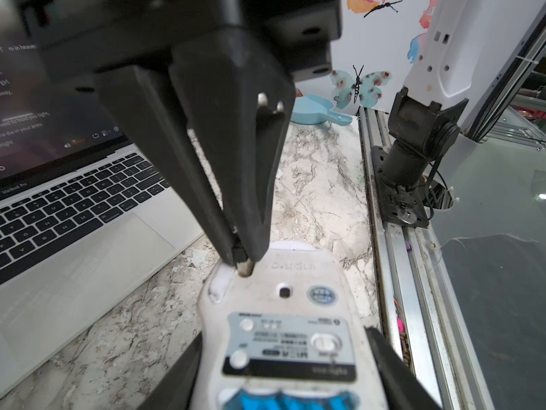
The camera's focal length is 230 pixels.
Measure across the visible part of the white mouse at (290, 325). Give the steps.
Physical span ≈ 5.6 cm
Opposite edges: (201, 325), (364, 325)
Span in pixels = 364 − 201 = 163 px
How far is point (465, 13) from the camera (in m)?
0.23
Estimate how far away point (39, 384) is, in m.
0.18
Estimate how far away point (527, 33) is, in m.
0.49
